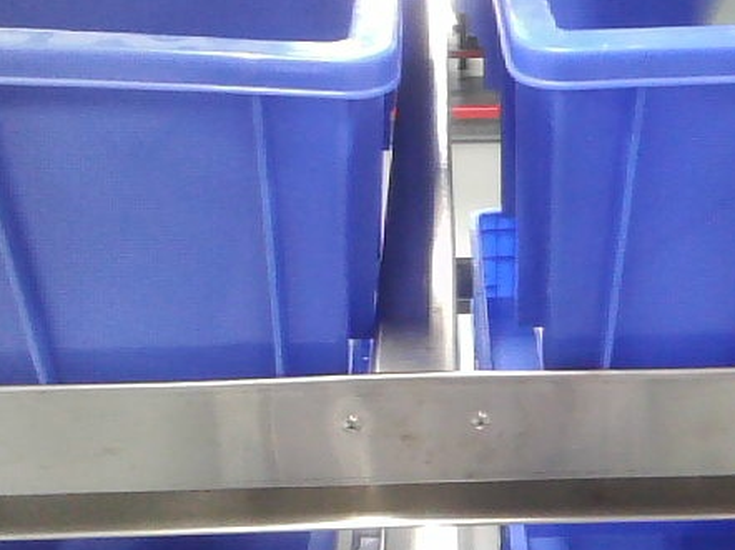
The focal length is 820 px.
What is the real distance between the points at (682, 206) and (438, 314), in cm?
12.9
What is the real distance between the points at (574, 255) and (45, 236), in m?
0.21
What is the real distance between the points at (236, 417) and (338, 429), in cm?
4.5
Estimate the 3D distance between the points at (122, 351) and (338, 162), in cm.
13.6
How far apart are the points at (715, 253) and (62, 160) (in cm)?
25.9
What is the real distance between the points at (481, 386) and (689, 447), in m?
0.10
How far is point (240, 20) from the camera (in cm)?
60.4
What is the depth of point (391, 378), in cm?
35.7
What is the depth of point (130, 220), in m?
0.32
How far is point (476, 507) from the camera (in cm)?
41.6
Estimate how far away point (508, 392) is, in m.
0.36
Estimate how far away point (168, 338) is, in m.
0.35
